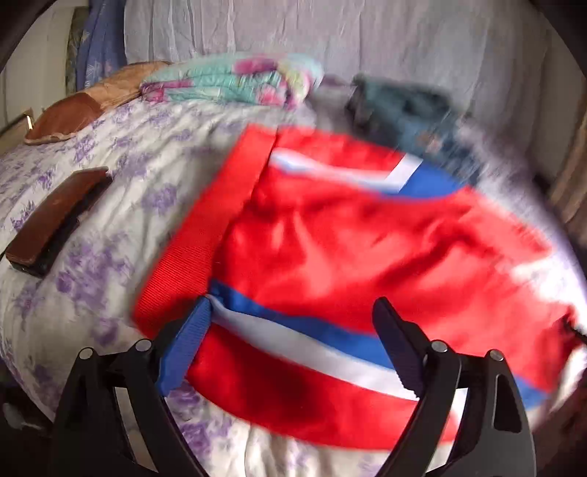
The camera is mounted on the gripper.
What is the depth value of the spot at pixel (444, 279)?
It's about 17 cm away.
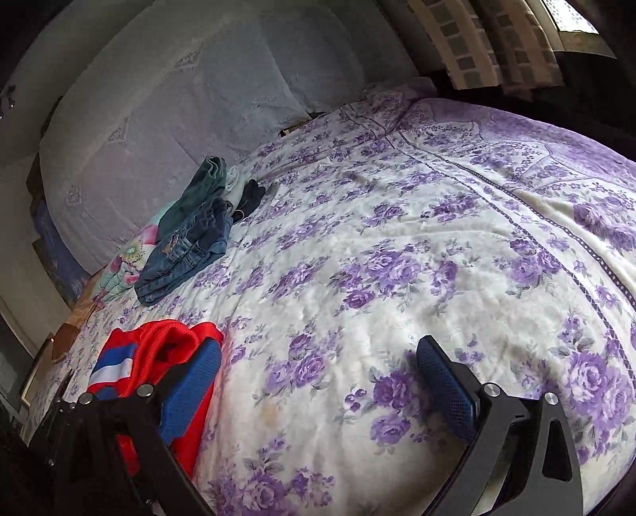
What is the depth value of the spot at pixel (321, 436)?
It's about 10 cm away.
